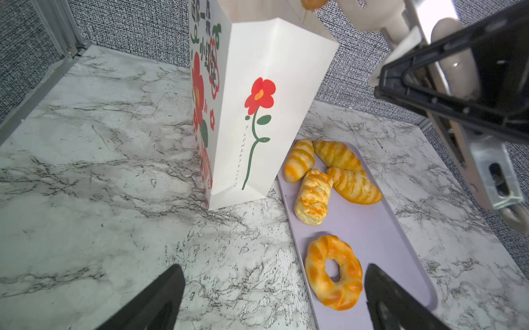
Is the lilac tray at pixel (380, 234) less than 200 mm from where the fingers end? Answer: No
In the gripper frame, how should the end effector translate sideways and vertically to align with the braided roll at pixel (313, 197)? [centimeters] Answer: Aligning the claw with the braided roll at pixel (313, 197) in the gripper's frame takes 8.1 cm to the right and 11.2 cm down.
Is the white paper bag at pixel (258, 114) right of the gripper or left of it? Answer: Going by the photo, left.
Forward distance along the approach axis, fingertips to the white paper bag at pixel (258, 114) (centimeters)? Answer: Estimated 14.3 cm.
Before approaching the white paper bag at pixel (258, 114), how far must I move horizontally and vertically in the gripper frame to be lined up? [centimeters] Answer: You'd move 1.3 cm to the left and 4.7 cm up.
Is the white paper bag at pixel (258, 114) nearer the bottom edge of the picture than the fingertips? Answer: No.
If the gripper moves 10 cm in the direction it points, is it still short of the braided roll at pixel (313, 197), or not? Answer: Yes
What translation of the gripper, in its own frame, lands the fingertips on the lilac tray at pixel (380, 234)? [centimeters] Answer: Using the gripper's own axes, the move from the fingertips to the lilac tray at pixel (380, 234) is 23.8 cm to the right, 21.1 cm down and 23.6 cm forward.
